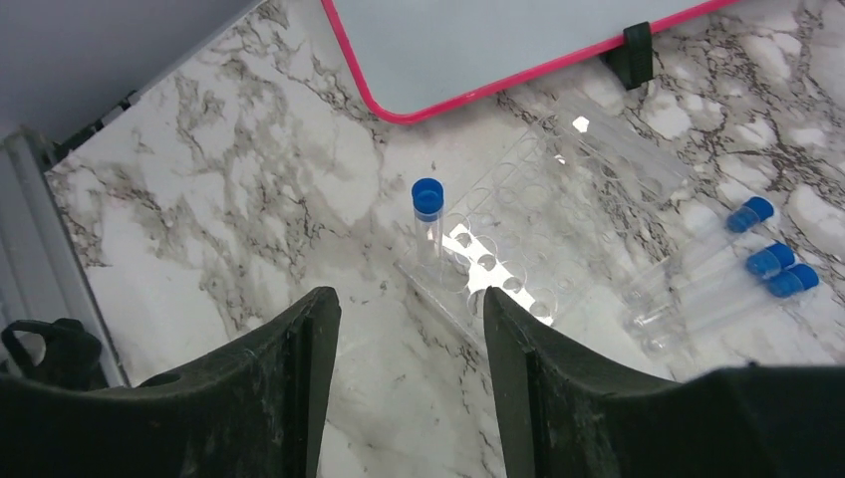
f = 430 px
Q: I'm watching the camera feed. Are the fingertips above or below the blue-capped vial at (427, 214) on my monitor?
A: below
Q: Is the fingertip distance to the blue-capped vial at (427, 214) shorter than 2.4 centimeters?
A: no
